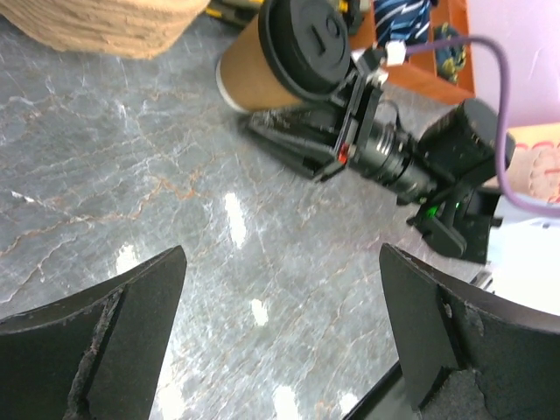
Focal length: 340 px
The TCP must translate sideways to align with the cup, by 0.5 centimetres to the right.
Along the gripper's pointing direction, the cup lies ahead of the fingertips by 16.0 centimetres.
The side of the gripper that the black lid located at (302, 32) is on is the right.
Moving straight along its axis, the tool tip reaches the level of the black lid located at (302, 32) after 17.1 centimetres.
